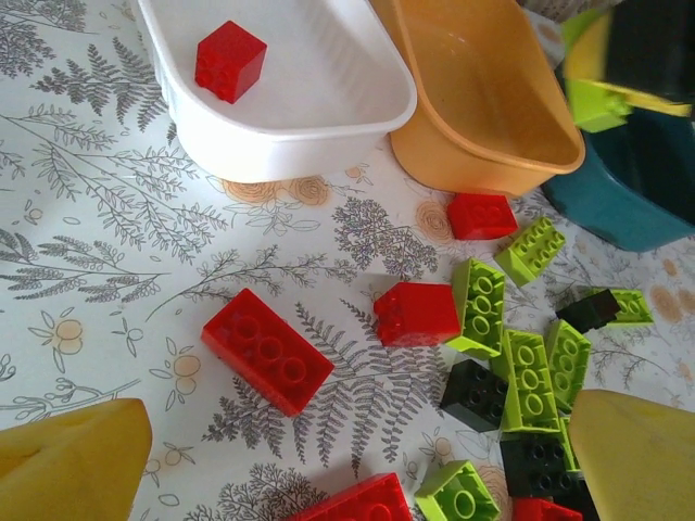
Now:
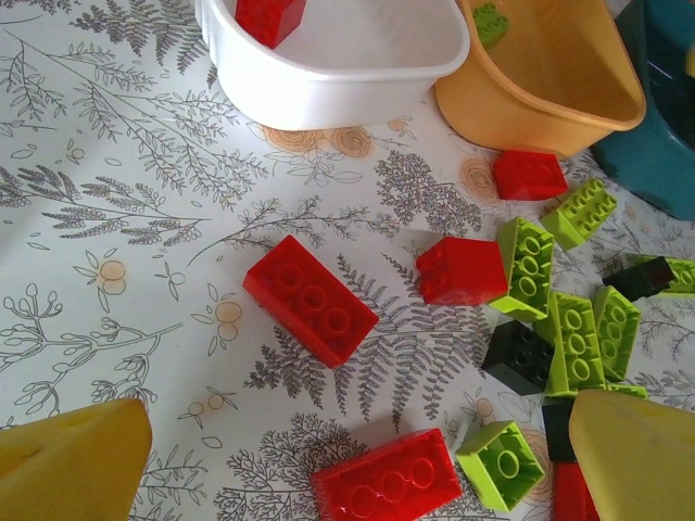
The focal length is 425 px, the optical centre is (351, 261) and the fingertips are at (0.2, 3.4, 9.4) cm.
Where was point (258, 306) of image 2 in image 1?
[217, 358]
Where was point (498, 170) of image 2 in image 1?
[452, 213]
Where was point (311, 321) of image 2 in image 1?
[267, 372]
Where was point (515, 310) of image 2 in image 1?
[470, 349]
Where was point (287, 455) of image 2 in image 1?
[245, 508]
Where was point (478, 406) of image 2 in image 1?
[437, 446]
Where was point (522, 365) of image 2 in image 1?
[477, 404]
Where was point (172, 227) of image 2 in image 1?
[130, 283]
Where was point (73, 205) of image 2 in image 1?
[29, 266]
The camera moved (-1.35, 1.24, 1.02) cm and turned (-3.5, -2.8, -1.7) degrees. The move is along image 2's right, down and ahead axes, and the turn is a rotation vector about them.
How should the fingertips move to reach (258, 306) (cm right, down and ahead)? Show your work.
Match in image 1: (217, 358)
Lens distortion: small
With the camera's turn undone = (217, 358) rotated by (3.5, 2.8, 1.7) degrees = (239, 326)
Parallax in y = 326 - 306 = 20 px
Pixels from centre = 326 - 261 = 65 px
Depth = (focal length * move down - pixels from centre * move ahead) / parallax = (425 * 1.24 - 65 * 1.02) / 20 = (527 - 66.3) / 20 = 460.7 / 20 = 23.0 cm
Right of the camera = (x - centre x) * depth / focal length = (258 - 351) * 23.0 / 425 = -5.0 cm
Down from the camera = (y - centre y) * depth / focal length = (306 - 261) * 23.0 / 425 = 2.4 cm
Offset = (right, down, depth) - fingertips = (-5.0, 2.4, 23.0) - (0.2, 3.4, 9.4) = (-5.2, -1.0, 13.6) cm
Between the fingers? no
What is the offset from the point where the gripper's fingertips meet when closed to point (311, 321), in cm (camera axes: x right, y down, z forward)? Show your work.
Match in image 1: (267, 372)
Lens distortion: small
With the camera's turn undone = (267, 372) rotated by (3.5, 2.8, 1.7) degrees = (287, 342)
Parallax in x = 287 - 311 = -24 px
Pixels from centre = 287 - 351 = -64 px
Depth = (focal length * move right - pixels from centre * move ahead) / parallax = (425 * (-1.35) - (-64) * 1.02) / (-24) = (-573.75 - (-65.28)) / (-24) = -508.47 / (-24) = 21.2 cm
Right of the camera = (x - centre x) * depth / focal length = (311 - 351) * 21.2 / 425 = -2.0 cm
Down from the camera = (y - centre y) * depth / focal length = (321 - 261) * 21.2 / 425 = 3.0 cm
Offset = (right, down, depth) - fingertips = (-2.0, 3.0, 21.2) - (0.2, 3.4, 9.4) = (-2.2, -0.4, 11.8) cm
Between the fingers? no
